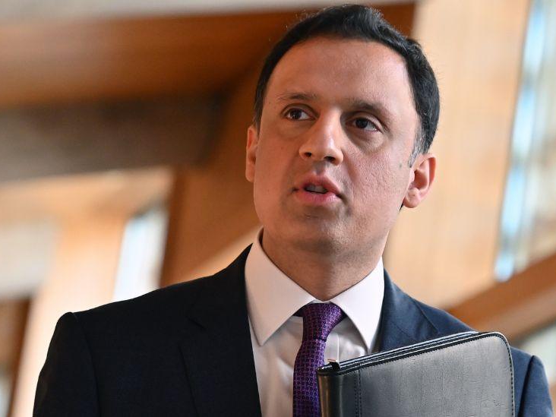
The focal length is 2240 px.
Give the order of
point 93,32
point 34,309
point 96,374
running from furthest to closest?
1. point 34,309
2. point 93,32
3. point 96,374

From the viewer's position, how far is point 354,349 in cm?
370

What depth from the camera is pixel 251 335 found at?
371cm

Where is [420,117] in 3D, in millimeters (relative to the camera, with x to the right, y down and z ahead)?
(252, -162, 3965)

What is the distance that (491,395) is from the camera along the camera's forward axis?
10.7 feet

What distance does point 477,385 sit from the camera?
127 inches

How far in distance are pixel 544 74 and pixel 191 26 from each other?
1.72 m

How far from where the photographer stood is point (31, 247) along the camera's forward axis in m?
22.0

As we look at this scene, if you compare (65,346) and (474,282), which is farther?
(474,282)

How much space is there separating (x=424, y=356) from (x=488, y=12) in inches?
307

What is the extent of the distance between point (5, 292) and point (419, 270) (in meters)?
14.0

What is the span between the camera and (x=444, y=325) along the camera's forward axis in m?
3.97

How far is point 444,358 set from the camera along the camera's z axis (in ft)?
10.3

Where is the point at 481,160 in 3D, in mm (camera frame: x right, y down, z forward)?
(993, -234, 10928)

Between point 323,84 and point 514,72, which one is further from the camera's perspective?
point 514,72

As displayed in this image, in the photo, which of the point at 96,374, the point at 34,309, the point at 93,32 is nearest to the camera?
the point at 96,374

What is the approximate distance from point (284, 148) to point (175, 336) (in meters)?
0.35

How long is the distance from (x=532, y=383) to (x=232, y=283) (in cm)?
55

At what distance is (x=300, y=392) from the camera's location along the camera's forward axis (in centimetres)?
341

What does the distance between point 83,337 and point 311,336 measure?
36 cm

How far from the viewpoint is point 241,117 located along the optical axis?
44.4 ft

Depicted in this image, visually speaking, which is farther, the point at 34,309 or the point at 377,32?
the point at 34,309

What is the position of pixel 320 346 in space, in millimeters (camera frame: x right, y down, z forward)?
(68, 218, 3527)
